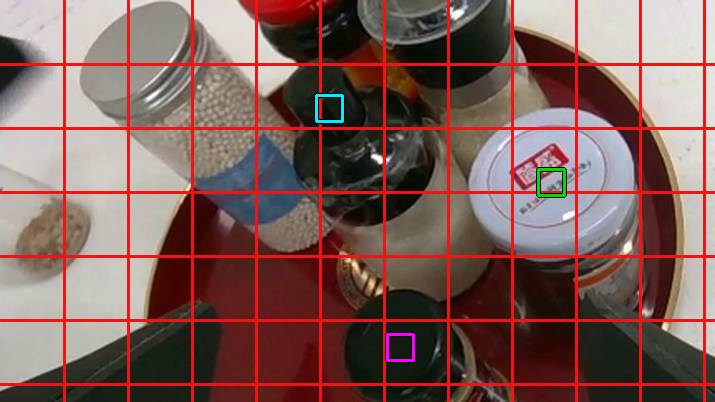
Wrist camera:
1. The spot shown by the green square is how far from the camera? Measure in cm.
24.0 cm
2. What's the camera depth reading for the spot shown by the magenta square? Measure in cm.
21.9 cm
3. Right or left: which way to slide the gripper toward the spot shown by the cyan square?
left
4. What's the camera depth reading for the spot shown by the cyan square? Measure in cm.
23.7 cm
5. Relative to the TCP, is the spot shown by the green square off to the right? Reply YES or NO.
YES
